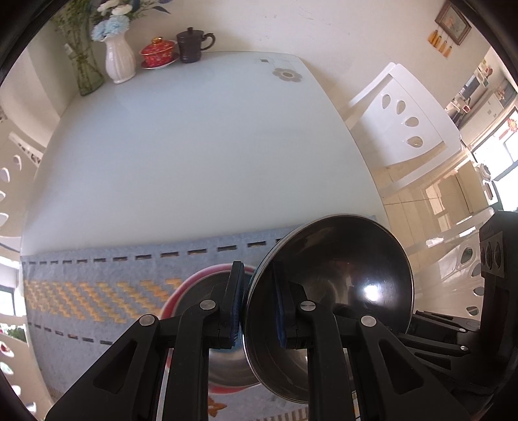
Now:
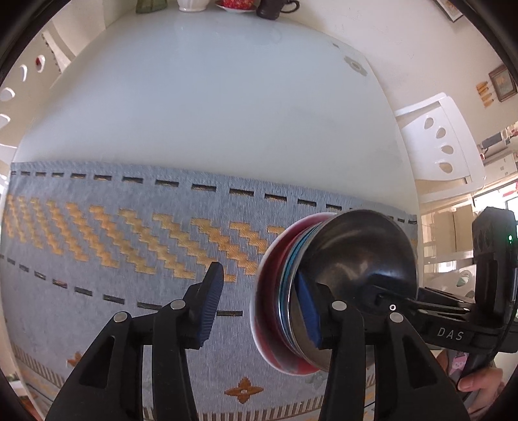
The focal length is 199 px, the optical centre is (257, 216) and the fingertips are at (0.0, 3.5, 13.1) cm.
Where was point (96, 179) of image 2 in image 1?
[78, 263]
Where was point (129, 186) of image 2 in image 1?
[99, 265]
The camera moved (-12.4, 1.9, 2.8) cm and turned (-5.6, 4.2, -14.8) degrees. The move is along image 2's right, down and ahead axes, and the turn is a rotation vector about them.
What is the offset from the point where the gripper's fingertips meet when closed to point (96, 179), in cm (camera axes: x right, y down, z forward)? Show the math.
Same point in image 1: (78, 263)
Lens distortion: too large to triangulate
Estimated depth ≈ 16.6 cm
Right of the camera ≈ -17.9 cm
Down from the camera ≈ -4.1 cm
From the fingertips = (right, down, depth) − fingertips = (-17.9, -4.1, 16.6) − (0.0, 3.5, 13.1) = (-17.9, -7.6, 3.5) cm
Between the fingers? no
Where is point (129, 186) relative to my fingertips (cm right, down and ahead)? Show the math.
Same point in image 1: (99, 265)
Lens distortion: too large to triangulate
Estimated depth ≈ 17.7 cm
Right of the camera ≈ -13.4 cm
Down from the camera ≈ -3.1 cm
From the fingertips = (right, down, depth) − fingertips = (-13.4, -3.1, 17.7) − (0.0, 3.5, 13.1) = (-13.4, -6.6, 4.6) cm
Between the fingers? no
